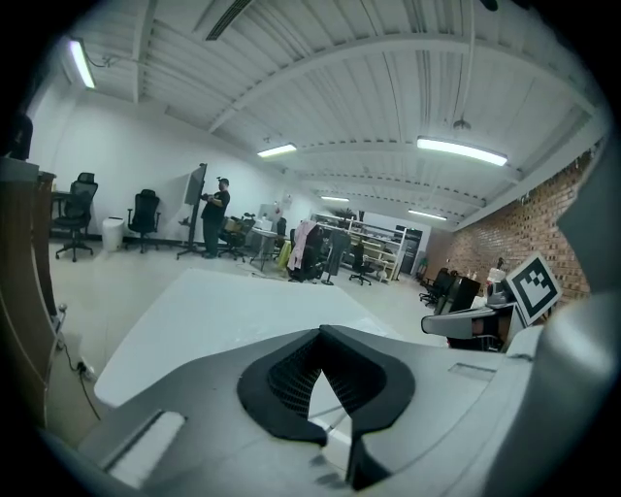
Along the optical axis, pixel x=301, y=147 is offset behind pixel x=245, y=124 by 0.62 m.
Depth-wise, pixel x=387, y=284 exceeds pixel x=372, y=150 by 2.18 m.
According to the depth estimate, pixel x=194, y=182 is 2.15 m from the camera.
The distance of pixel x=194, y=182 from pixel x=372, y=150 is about 3.26 m.
